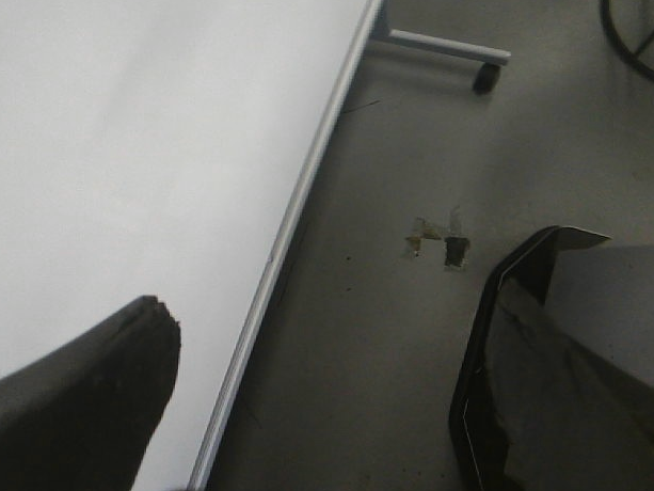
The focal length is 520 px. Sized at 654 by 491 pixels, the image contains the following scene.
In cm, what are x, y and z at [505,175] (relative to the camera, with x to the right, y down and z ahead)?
(38.8, -15.2, 113.2)

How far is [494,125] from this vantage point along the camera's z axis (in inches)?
45.73

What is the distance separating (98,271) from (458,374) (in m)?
0.842

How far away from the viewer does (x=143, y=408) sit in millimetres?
100

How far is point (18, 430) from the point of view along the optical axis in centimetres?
6.7

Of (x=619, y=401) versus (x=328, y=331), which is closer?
(x=619, y=401)

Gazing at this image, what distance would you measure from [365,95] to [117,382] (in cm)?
120.8

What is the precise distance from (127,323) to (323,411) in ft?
3.411

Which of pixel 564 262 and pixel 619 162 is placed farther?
pixel 619 162

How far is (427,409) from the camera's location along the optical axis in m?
1.052

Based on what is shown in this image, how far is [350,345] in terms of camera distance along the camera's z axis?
3.627ft

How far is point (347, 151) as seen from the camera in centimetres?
120.2

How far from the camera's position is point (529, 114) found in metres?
1.158

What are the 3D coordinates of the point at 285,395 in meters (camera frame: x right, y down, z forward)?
(-0.086, 0.309, 1.106)

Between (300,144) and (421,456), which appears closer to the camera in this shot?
(300,144)

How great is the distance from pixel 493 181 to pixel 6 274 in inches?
39.13

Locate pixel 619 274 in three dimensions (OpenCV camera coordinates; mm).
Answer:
(384, 38, 692)

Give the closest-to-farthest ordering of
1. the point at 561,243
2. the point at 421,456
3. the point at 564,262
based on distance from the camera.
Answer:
1. the point at 564,262
2. the point at 561,243
3. the point at 421,456

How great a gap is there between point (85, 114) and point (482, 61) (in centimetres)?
97.9

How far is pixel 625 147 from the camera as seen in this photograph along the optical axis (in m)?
1.110

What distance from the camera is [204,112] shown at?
0.407 metres

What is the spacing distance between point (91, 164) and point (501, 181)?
0.950m

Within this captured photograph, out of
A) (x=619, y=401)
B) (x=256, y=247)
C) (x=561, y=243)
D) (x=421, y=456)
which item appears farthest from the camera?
(x=421, y=456)
